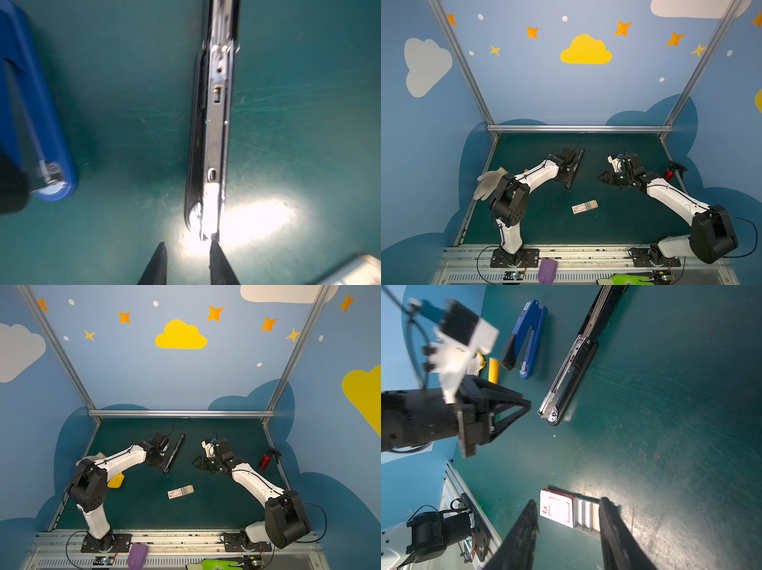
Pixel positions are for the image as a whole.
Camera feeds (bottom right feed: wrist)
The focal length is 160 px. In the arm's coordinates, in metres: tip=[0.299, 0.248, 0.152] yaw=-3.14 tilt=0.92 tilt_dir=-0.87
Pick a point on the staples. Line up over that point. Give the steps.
Staples: pixel (583, 516)
Spot straight below the gripper: (634, 475)
Error right in the picture ≈ -0.077 m
Error up in the picture ≈ -0.061 m
Picture right, in the arm's axes = (cos(yaw), sin(yaw)) = (cos(-3.14), sin(-3.14)) = (-1.000, -0.002)
Picture up, in the arm's axes = (-sin(yaw), cos(yaw)) = (0.002, -1.000)
Move = error right × picture right + error up × picture up = -0.077 × (-1.000, -0.002) + (-0.061) × (0.002, -1.000) = (0.077, 0.061) m
New position = tip + move = (0.299, 0.248) + (0.077, 0.061) = (0.376, 0.309) m
Length of the move = √(0.077² + 0.061²) = 0.098 m
Lined up already (within 0.02 m)? 0.098 ≥ 0.02, so no
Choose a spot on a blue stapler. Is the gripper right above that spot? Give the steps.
Blue stapler: pixel (526, 339)
Spot straight below the gripper: (634, 475)
Error right in the picture ≈ -0.211 m
Error up in the picture ≈ 0.259 m
Picture right, in the arm's axes = (cos(yaw), sin(yaw)) = (cos(-3.14), sin(-3.14)) = (-1.000, -0.002)
Picture up, in the arm's axes = (-sin(yaw), cos(yaw)) = (0.002, -1.000)
Move = error right × picture right + error up × picture up = -0.211 × (-1.000, -0.002) + 0.259 × (0.002, -1.000) = (0.212, -0.259) m
New position = tip + move = (0.299, 0.248) + (0.212, -0.259) = (0.511, -0.011) m
Length of the move = √(0.212² + (-0.259)²) = 0.335 m
Lined up (within 0.02 m)? 0.335 ≥ 0.02, so no
